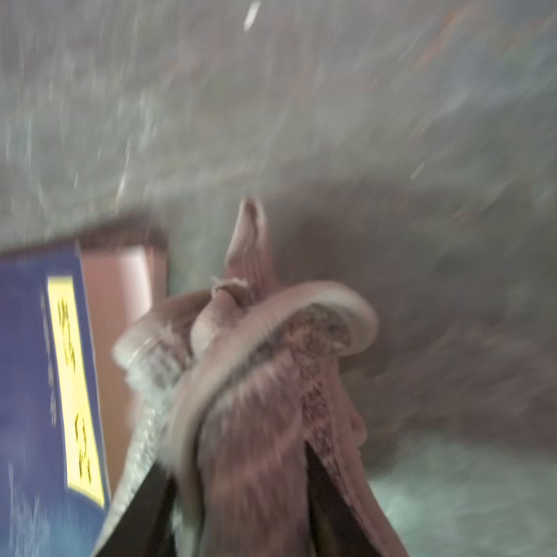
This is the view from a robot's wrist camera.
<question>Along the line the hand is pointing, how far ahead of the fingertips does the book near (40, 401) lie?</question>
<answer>2.3 in</answer>
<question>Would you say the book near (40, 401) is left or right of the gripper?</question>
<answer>left</answer>
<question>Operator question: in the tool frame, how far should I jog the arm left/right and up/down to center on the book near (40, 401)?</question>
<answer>left 4.0 in / down 1.5 in</answer>
